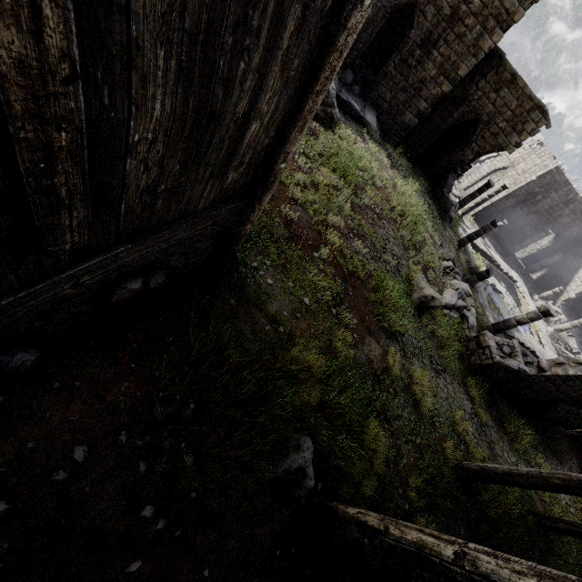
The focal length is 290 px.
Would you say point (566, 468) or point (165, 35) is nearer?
point (165, 35)

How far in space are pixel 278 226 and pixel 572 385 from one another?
46.4 ft

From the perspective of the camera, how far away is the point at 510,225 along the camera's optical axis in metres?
28.4

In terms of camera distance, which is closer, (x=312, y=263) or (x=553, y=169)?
(x=312, y=263)

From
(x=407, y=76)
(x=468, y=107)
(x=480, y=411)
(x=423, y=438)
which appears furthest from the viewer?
(x=468, y=107)

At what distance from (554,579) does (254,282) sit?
430 cm

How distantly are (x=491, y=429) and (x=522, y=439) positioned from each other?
6.25ft

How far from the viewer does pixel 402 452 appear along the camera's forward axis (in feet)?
21.2

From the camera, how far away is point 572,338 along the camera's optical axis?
26.0 metres

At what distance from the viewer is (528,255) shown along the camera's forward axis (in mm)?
30766

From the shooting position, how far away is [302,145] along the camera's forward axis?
8.98 metres

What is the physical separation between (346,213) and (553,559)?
1227cm

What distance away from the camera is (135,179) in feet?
5.56

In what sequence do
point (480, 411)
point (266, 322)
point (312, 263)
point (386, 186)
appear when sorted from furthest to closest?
point (386, 186) → point (480, 411) → point (312, 263) → point (266, 322)

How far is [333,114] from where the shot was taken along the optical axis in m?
11.9

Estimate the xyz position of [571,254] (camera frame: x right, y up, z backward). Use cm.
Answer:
(2782, 365, -2886)

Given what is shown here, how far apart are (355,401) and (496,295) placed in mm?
22365

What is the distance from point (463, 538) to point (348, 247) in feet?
24.6

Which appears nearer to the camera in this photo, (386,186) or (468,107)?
(386,186)

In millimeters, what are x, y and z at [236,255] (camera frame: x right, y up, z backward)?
(-847, 548, -4555)

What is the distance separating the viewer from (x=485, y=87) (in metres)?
15.5

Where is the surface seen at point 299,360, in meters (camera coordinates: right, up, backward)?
(0.13, -1.05, -4.40)

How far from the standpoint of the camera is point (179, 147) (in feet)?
5.67
